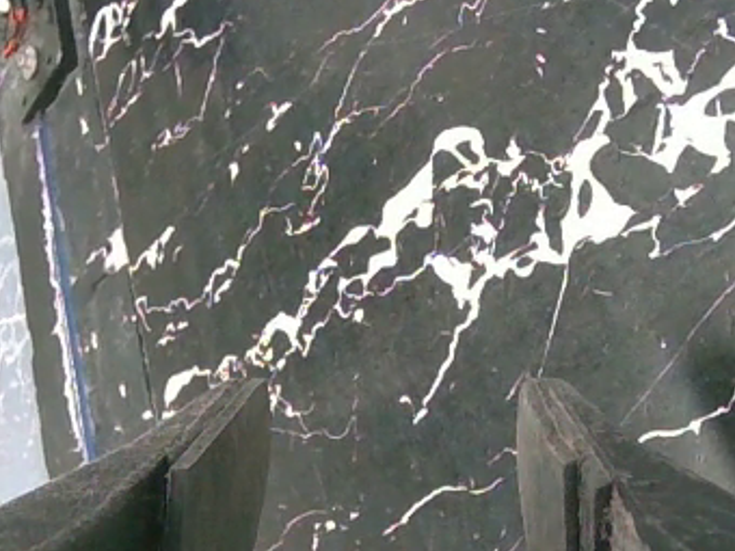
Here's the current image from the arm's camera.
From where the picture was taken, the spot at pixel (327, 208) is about 30 cm away.
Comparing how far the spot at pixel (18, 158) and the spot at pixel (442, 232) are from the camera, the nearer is the spot at pixel (442, 232).
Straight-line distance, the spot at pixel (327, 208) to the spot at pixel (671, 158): 13 cm.
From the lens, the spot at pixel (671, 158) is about 20 cm away.
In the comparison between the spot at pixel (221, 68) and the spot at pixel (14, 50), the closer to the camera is the spot at pixel (221, 68).
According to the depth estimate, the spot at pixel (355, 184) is 29 cm from the camera.
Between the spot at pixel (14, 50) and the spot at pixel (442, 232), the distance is 39 cm.
